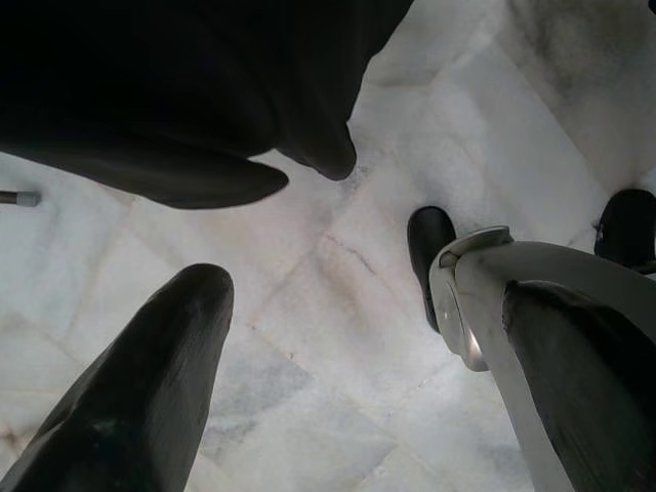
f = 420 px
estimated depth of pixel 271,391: 68.9 cm
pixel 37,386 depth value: 74.8 cm
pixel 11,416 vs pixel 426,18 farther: pixel 11,416
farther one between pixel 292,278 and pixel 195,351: pixel 292,278
